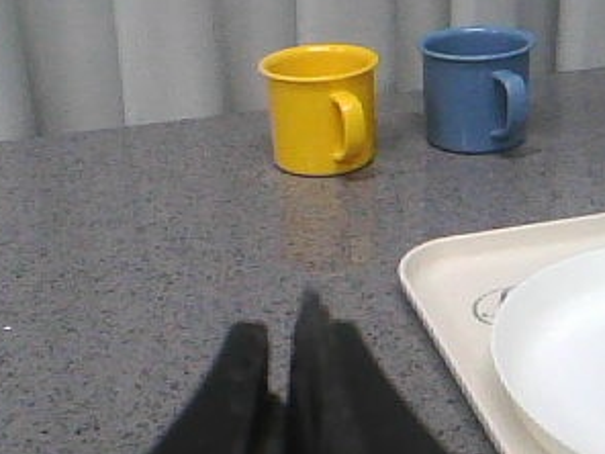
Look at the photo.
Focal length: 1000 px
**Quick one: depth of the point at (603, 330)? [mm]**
453mm.

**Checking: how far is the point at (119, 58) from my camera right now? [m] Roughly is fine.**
0.76m.

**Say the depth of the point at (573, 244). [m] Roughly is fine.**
0.53m.

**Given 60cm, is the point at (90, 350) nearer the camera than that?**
Yes.

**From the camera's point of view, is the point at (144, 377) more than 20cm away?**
Yes.

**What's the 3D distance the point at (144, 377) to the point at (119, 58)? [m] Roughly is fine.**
0.37m.

